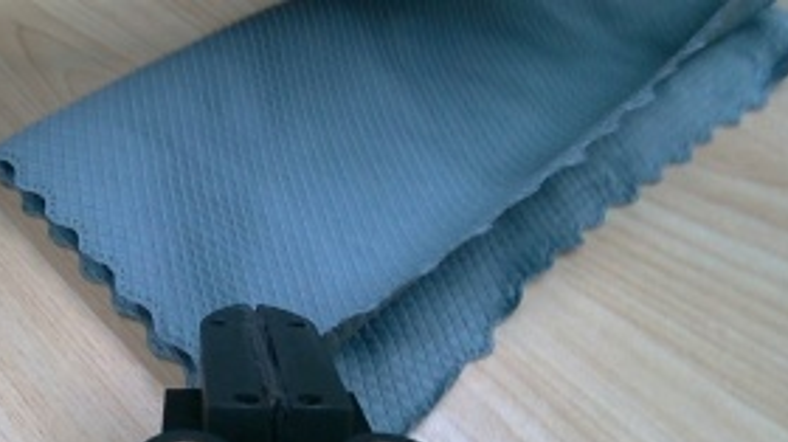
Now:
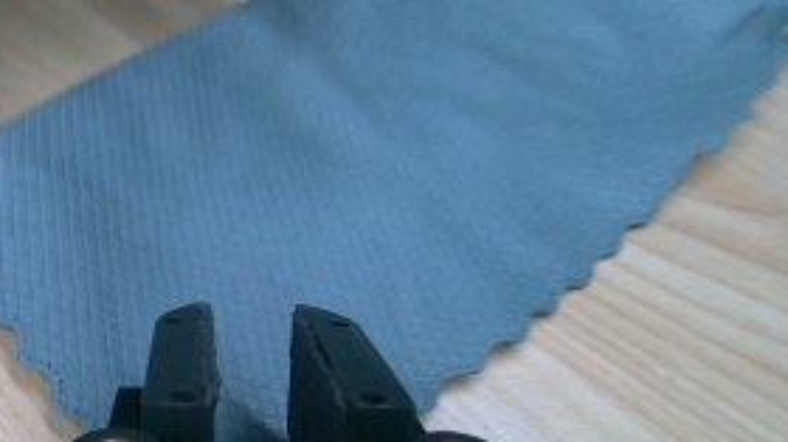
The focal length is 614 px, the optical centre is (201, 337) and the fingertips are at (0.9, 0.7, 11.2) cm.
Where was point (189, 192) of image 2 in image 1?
[262, 158]
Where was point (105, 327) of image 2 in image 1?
[197, 270]
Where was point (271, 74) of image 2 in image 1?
[330, 56]
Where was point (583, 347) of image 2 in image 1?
[637, 303]
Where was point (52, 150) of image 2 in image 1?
[135, 115]
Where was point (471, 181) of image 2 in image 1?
[520, 157]
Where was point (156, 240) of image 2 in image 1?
[234, 199]
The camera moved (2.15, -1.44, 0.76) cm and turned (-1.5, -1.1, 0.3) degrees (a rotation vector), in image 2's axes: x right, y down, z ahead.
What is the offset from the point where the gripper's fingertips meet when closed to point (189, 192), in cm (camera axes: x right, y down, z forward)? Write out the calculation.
In image 1: (262, 158)
Lens distortion: small
Without the rotation = (262, 158) rotated by (1.5, 1.1, -0.3) degrees = (273, 140)
Shift in x = 273 - 189 = 84 px
Pixels from centre = 273 - 201 = 72 px
Depth = (focal length * move right - pixels from centre * move ahead) / shift = (614 * 2.15 - 72 * 0.76) / 84 = (1320.1 - 54.72) / 84 = 1265.38 / 84 = 15.1 cm
Right of the camera = (x - centre x) * depth / focal length = (189 - 201) * 15.1 / 614 = -0.3 cm
Down from the camera = (y - centre y) * depth / focal length = (192 - 337) * 15.1 / 614 = -3.6 cm
From the fingertips = (right, down, depth) - fingertips = (-0.3, -3.6, 15.1) - (0.9, 0.7, 11.2) = (-1.2, -4.3, 3.9) cm
Between the fingers? no
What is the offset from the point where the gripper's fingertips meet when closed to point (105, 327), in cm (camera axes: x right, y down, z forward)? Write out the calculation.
In image 1: (197, 270)
Lens distortion: small
Without the rotation = (197, 270) rotated by (1.5, 1.1, -0.3) degrees = (208, 254)
Shift in x = 208 - 105 = 103 px
Pixels from centre = 208 - 201 = 7 px
Depth = (focal length * move right - pixels from centre * move ahead) / shift = (614 * 2.15 - 7 * 0.76) / 103 = (1320.1 - 5.32) / 103 = 1314.78 / 103 = 12.8 cm
Right of the camera = (x - centre x) * depth / focal length = (105 - 201) * 12.8 / 614 = -2.0 cm
Down from the camera = (y - centre y) * depth / focal length = (327 - 337) * 12.8 / 614 = -0.2 cm
From the fingertips = (right, down, depth) - fingertips = (-2.0, -0.2, 12.8) - (0.9, 0.7, 11.2) = (-2.9, -0.9, 1.6) cm
Between the fingers? no
